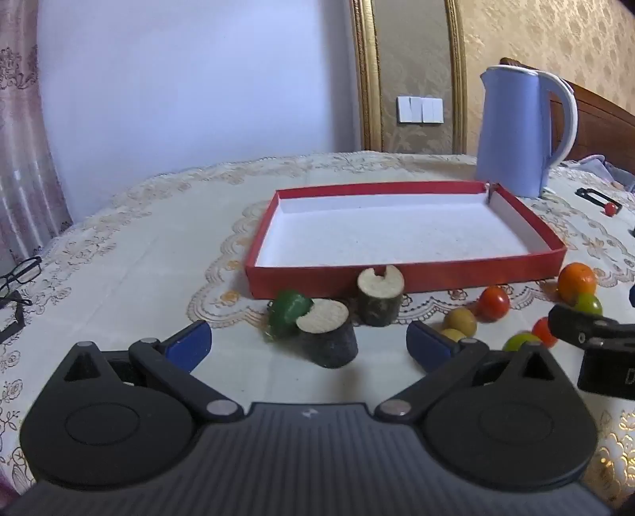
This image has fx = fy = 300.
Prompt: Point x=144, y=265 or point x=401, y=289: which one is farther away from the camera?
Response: Point x=144, y=265

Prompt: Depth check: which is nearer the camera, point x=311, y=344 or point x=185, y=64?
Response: Point x=311, y=344

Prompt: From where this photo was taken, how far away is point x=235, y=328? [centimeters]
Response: 22.2 cm

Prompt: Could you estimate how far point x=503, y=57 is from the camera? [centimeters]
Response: 81.4 cm

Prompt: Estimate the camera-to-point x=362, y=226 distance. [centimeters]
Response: 34.5 cm

